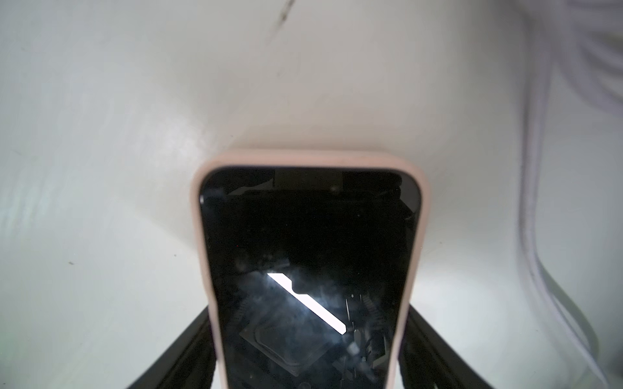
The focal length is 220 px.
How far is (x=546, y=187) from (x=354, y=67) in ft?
0.292

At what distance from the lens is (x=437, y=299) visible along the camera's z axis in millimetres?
112

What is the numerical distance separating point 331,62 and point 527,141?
0.075 m

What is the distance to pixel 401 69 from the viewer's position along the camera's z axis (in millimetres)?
67

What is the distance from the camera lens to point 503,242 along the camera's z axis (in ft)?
0.319

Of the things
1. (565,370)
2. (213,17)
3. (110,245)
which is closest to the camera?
(213,17)

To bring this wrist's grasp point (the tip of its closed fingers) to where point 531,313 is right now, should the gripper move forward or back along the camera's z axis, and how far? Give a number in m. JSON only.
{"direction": "forward", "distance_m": 0.022}

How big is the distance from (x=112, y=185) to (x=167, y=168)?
23 mm

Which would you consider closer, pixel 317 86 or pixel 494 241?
pixel 317 86

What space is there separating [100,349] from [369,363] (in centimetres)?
15.2

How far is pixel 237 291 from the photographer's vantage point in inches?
2.95

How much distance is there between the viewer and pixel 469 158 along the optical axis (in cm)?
8.0

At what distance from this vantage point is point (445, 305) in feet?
0.375

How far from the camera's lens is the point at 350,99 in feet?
0.232

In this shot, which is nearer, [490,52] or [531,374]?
[490,52]

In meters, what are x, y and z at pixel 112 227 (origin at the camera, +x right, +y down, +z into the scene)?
(-0.081, 0.015, 0.090)

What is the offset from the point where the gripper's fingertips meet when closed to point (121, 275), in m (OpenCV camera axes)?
(-0.087, -0.013, 0.006)

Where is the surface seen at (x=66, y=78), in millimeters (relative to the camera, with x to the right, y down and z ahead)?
(-74, -32, 67)

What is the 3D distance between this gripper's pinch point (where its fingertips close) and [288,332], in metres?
0.017

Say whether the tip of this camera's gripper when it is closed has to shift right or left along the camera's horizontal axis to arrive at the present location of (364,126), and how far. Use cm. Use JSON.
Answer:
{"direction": "right", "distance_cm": 1.9}

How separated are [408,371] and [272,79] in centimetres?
10.9

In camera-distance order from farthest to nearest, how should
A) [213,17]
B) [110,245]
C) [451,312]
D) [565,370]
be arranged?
[565,370], [451,312], [110,245], [213,17]

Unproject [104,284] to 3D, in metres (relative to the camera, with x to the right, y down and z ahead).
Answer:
(-0.097, 0.042, 0.104)

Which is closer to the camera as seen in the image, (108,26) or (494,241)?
(108,26)

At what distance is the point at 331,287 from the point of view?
0.075 meters

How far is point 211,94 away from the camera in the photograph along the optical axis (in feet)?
0.228

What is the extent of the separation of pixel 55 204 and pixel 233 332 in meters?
0.084
